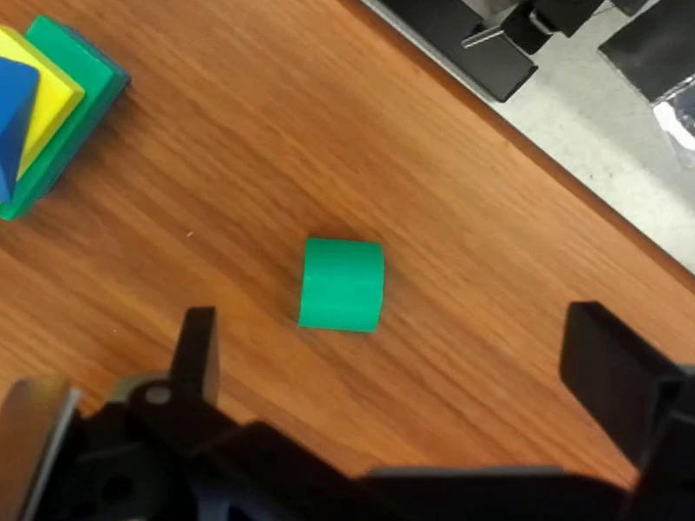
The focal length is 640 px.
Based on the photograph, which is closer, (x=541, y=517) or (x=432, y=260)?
(x=541, y=517)

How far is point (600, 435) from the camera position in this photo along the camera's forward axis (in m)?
0.283

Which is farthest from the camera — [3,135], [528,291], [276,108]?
[528,291]

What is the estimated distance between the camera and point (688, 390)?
0.114 metres

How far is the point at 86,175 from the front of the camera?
24.4 cm

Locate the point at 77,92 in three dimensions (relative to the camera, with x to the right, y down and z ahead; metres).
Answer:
(-0.082, -0.051, 0.188)

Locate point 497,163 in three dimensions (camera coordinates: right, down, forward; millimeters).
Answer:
(57, -38, 254)

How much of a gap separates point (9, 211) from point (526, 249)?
193mm

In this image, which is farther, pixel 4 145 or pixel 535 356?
pixel 535 356

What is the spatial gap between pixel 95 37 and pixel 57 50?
46mm

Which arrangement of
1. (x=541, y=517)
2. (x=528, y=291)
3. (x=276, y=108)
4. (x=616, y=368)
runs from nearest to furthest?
(x=541, y=517), (x=616, y=368), (x=276, y=108), (x=528, y=291)

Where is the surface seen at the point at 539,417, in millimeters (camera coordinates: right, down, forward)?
(80, 66, 279)

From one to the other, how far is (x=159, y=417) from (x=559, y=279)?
20.0 cm

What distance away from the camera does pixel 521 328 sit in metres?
0.270

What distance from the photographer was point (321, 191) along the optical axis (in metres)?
0.252

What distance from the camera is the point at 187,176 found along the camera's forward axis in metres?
0.247

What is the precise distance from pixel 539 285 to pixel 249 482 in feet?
0.669

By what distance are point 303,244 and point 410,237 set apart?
0.043m

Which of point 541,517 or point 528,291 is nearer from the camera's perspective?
point 541,517

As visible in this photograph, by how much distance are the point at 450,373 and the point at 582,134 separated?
86.8 centimetres

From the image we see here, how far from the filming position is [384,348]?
0.879 feet

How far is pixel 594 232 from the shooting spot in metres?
0.262

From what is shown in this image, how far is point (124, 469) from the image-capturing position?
0.335 feet
